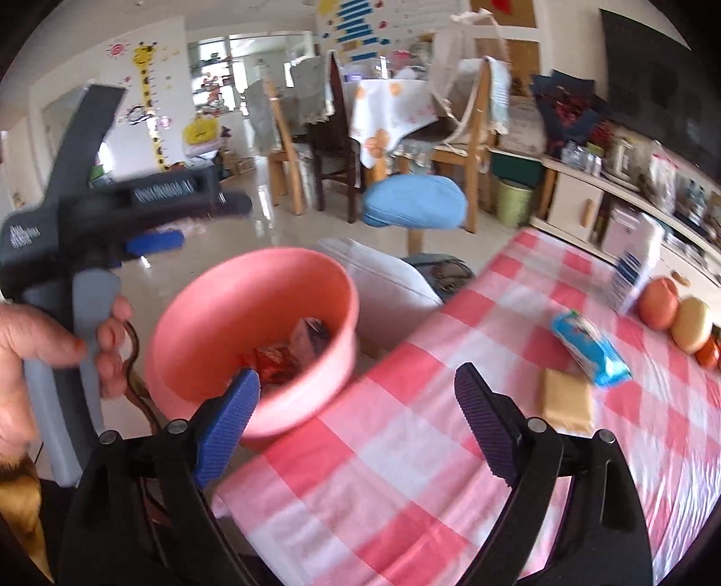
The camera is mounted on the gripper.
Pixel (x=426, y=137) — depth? 1.195 metres.
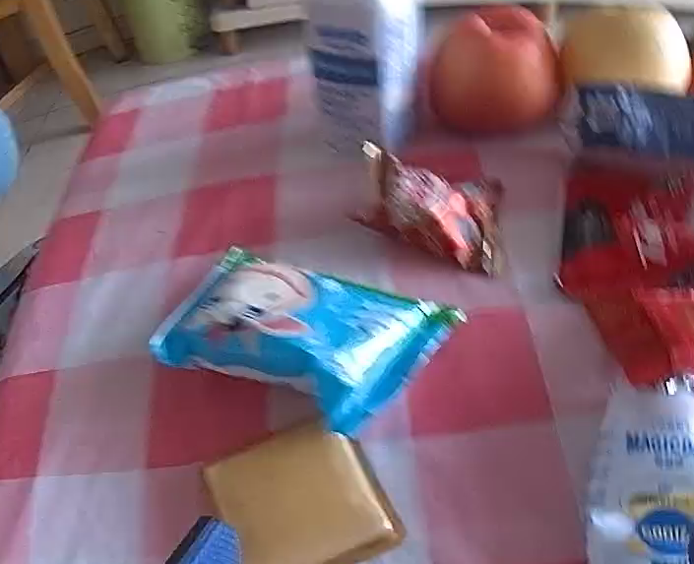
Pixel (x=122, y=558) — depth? 0.206 metres.
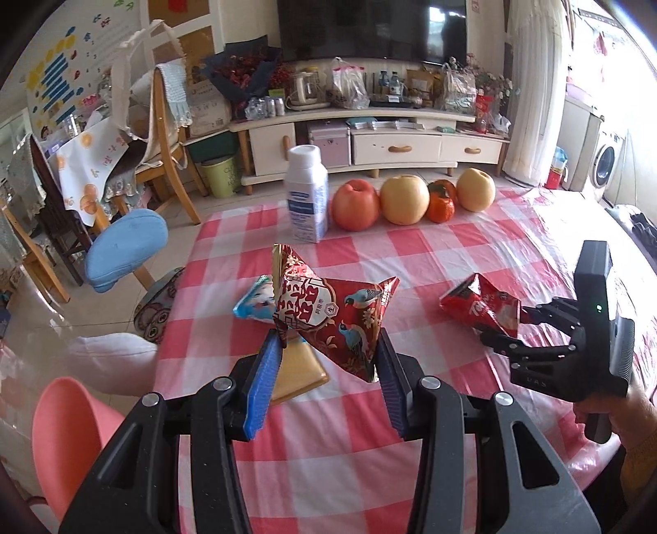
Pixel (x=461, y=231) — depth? 0.375 metres.
